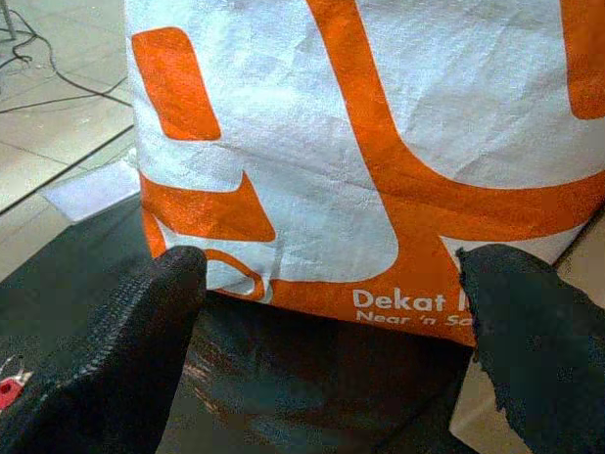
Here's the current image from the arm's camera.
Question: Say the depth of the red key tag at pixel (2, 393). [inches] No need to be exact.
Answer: about 9 in

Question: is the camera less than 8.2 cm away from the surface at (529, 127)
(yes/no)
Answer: no

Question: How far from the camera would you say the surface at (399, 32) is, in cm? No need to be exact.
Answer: about 16 cm

